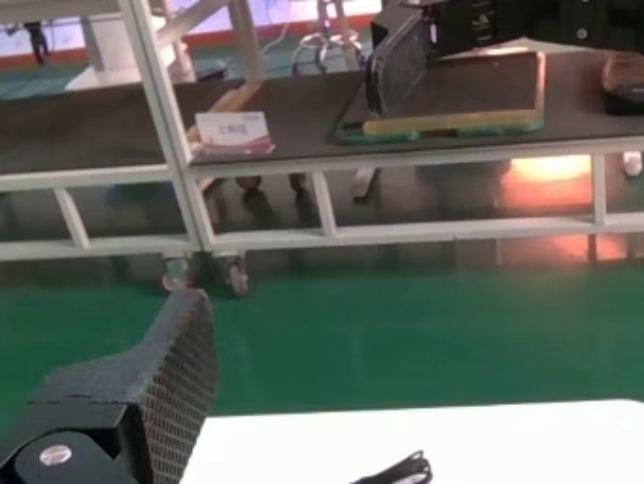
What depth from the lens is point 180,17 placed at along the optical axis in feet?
7.680

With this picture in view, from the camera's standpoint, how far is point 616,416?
72.6 centimetres

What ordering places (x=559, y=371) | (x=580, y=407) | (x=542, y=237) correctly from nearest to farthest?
1. (x=580, y=407)
2. (x=559, y=371)
3. (x=542, y=237)

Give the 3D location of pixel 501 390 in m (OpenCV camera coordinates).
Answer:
(0.407, 0.336, 1.817)

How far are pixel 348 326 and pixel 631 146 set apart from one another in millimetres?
845

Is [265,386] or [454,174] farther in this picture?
[454,174]

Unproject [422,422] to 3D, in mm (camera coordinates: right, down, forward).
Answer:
(96, 171, 770)

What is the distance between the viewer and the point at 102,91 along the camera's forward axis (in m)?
2.876

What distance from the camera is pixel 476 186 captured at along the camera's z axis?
258.7cm

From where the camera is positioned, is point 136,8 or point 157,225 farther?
point 157,225

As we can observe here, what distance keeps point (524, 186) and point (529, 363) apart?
823 mm

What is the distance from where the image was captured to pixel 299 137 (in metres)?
2.209

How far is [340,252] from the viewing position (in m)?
2.465

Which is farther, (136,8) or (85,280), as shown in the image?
(85,280)

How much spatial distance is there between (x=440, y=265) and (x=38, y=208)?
4.864 feet

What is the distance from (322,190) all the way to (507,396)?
0.749 m

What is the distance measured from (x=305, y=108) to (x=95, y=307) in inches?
32.77

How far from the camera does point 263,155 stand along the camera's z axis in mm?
2148

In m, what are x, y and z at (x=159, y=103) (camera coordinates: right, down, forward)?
(-0.400, -0.349, 2.146)

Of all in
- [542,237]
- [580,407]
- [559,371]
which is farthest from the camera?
[542,237]

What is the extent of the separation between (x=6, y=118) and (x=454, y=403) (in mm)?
1782

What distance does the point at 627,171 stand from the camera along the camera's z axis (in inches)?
100.38

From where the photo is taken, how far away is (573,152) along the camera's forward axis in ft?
6.430
